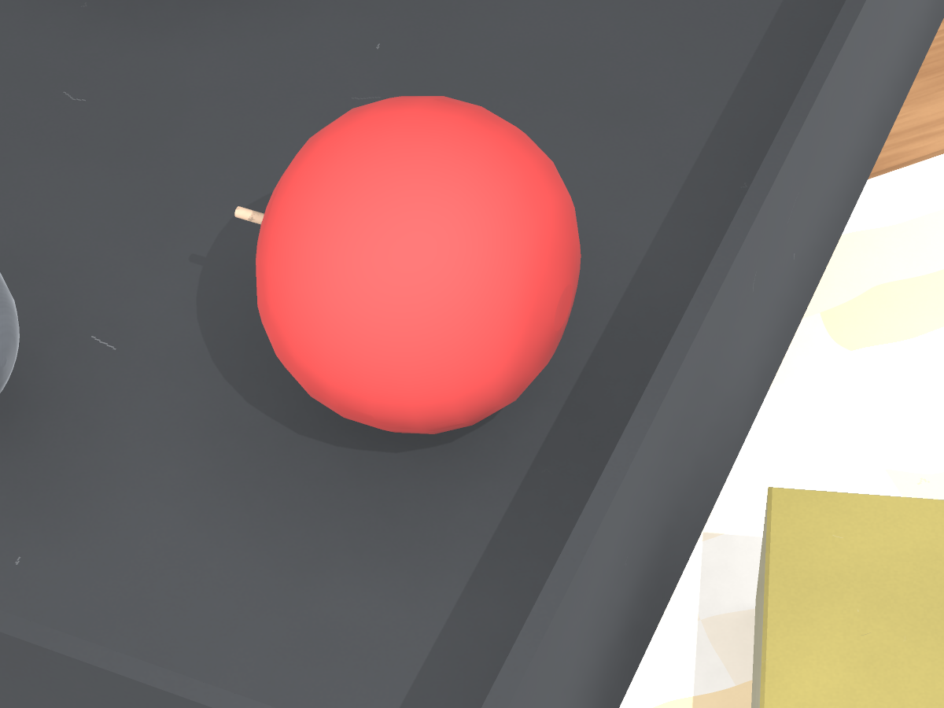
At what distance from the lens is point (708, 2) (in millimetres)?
653

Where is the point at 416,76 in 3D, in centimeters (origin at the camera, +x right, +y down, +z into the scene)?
(-1.4, -7.0, 63.5)

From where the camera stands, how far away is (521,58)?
0.64m

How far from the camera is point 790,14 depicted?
649 mm

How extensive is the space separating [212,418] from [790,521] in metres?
0.14

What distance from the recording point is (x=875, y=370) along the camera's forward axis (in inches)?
22.43

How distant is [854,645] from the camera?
470mm

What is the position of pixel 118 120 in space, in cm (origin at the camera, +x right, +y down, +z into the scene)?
(-8.8, -5.8, 62.5)

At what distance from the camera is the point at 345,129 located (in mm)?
520

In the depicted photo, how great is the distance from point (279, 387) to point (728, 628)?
0.12 metres

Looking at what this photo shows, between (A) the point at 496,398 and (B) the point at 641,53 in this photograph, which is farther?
(B) the point at 641,53

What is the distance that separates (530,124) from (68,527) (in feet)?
0.53

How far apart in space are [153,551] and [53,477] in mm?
31

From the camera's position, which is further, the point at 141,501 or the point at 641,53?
the point at 641,53

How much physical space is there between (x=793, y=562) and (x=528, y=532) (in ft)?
0.23

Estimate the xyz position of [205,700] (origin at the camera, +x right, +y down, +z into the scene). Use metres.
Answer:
(-0.044, 0.057, 0.417)

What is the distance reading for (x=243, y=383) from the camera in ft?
1.85

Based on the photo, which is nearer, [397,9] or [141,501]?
[141,501]

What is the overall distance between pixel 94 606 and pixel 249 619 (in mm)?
33

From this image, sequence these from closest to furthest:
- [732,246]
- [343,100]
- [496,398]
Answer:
[732,246], [496,398], [343,100]

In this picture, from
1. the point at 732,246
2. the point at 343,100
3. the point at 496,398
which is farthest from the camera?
the point at 343,100

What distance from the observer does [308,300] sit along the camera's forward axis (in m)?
0.51

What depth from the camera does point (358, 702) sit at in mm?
504
